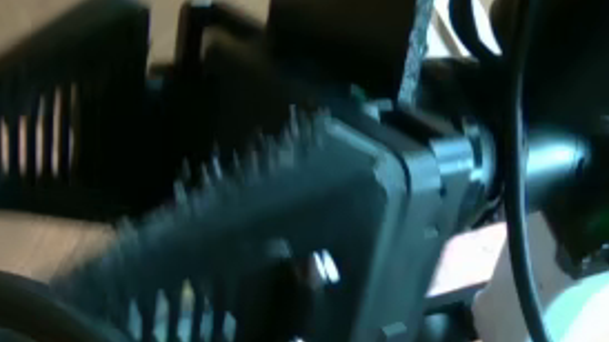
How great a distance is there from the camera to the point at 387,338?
0.162m

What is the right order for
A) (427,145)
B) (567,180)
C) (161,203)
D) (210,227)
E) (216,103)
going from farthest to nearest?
(567,180) > (161,203) > (216,103) > (427,145) > (210,227)

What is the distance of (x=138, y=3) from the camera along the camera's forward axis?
0.190 meters

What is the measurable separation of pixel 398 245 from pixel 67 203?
0.097 meters

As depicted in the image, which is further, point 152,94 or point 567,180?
point 567,180

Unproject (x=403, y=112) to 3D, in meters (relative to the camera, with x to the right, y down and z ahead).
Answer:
(0.021, -0.013, 0.158)

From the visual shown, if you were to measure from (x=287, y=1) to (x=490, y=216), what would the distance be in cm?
9.3

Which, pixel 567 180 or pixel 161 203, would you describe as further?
pixel 567 180

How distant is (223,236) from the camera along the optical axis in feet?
0.413

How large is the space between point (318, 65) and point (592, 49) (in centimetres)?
7.5

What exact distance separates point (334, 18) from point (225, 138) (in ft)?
0.134

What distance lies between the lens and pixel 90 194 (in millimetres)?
198

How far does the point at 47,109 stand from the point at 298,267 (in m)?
0.083

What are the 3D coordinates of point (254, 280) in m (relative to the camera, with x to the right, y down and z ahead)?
(-0.009, 0.021, 0.135)

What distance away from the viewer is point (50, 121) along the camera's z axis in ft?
0.598

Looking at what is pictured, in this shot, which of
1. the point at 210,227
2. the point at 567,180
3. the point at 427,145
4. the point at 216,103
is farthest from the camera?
the point at 567,180

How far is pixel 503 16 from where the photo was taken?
8.24 inches

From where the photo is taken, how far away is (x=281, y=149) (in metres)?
0.134

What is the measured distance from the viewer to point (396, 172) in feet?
0.445

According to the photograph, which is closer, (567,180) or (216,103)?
(216,103)

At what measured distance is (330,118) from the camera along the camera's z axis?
0.458 feet

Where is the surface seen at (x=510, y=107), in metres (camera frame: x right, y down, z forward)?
(0.058, -0.018, 0.204)

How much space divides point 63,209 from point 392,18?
0.100m
